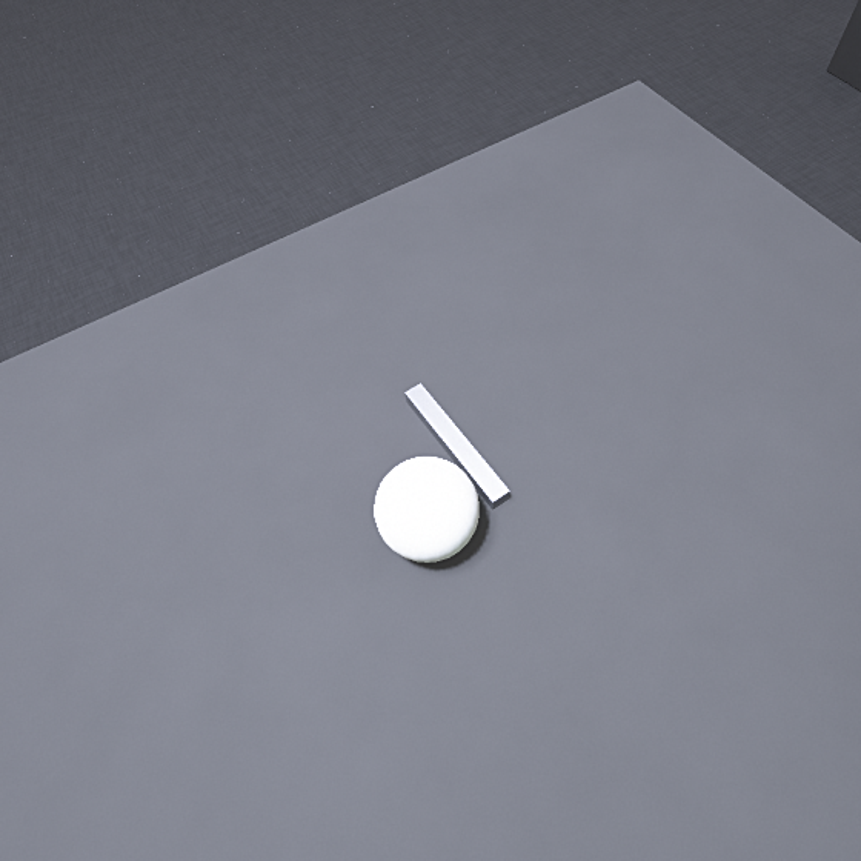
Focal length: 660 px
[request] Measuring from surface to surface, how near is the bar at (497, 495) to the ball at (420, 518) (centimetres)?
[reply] 0.8
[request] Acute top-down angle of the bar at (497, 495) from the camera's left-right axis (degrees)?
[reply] 56
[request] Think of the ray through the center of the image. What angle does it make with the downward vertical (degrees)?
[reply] 31
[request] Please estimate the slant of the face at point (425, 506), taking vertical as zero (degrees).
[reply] 68
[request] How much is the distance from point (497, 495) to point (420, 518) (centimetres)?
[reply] 4.6
